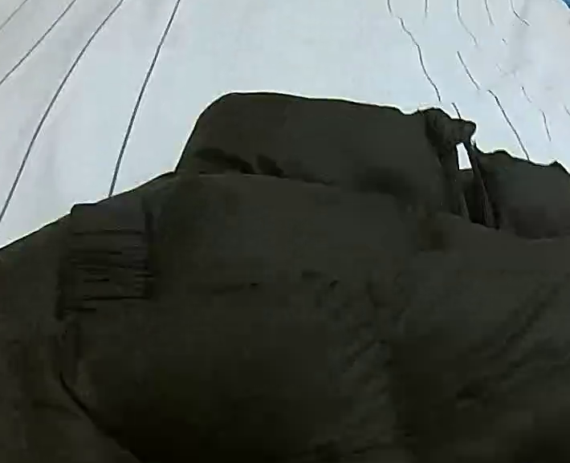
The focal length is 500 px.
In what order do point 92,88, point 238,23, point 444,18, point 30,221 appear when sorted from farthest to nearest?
point 444,18 > point 238,23 > point 92,88 > point 30,221

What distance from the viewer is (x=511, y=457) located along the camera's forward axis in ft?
0.32

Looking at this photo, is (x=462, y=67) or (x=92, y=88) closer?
(x=92, y=88)

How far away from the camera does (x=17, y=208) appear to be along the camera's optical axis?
243 mm

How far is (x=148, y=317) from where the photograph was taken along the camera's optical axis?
0.398ft

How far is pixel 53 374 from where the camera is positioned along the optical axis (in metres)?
0.11

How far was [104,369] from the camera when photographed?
11.3 centimetres

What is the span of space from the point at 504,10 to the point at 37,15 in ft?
2.01

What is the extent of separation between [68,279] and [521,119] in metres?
0.43

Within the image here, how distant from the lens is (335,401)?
10.7 centimetres

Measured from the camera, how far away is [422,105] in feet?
1.35

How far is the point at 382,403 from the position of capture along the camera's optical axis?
109 millimetres

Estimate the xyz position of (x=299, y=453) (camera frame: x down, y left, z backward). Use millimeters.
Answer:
(50, -3, -103)

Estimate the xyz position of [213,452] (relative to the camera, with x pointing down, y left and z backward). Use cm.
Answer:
(5.0, 1.8, -10.5)

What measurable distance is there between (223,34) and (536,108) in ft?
1.05

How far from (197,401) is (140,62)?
33.1 centimetres

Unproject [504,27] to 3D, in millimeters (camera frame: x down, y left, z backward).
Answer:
(-304, -291, -604)

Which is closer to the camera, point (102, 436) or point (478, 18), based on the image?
point (102, 436)

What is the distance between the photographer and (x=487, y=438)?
0.331 ft

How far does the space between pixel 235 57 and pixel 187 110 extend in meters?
0.09

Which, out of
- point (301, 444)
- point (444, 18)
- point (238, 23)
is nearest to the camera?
point (301, 444)

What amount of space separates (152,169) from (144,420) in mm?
202
